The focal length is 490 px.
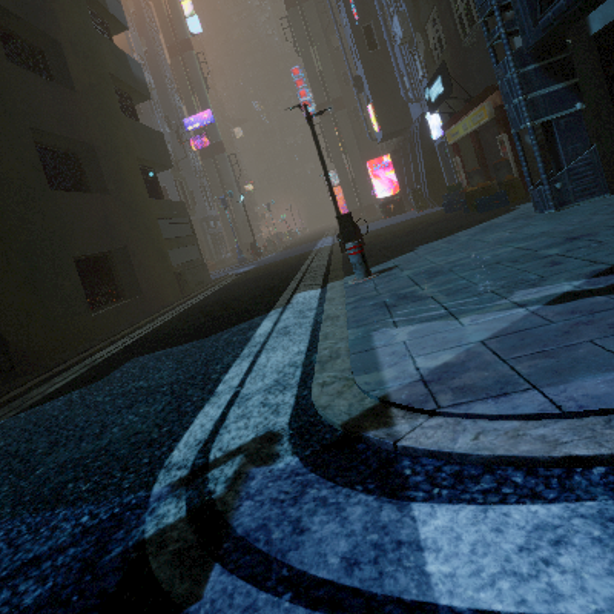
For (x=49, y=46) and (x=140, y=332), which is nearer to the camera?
(x=140, y=332)

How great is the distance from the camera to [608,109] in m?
8.56

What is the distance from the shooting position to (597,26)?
315 inches

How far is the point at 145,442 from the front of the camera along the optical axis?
3216 millimetres

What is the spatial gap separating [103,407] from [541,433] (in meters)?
3.70

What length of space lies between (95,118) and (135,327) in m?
7.11

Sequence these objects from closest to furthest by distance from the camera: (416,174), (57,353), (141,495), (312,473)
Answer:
(312,473), (141,495), (57,353), (416,174)

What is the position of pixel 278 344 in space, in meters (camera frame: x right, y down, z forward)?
(-0.31, 0.36, 4.94)

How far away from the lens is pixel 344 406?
2.85 meters

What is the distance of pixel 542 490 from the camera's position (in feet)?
5.96

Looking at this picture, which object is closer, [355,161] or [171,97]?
[171,97]

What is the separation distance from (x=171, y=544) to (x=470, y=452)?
1.23 metres

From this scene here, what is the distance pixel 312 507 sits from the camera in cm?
200

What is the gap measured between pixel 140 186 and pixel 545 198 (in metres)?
12.0

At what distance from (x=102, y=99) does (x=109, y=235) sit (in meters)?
5.07

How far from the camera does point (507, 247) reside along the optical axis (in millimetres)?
6313

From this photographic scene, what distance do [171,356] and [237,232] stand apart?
36.4 m

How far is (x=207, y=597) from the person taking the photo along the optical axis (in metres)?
1.64

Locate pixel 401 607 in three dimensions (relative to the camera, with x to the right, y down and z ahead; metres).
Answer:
(0.24, 0.80, 1.43)

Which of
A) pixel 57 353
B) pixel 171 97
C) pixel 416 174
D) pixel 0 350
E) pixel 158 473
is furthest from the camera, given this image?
pixel 171 97

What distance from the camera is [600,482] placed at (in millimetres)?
1787

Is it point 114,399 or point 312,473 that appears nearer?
point 312,473

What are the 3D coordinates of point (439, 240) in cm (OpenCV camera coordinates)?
(235, -126, 932)
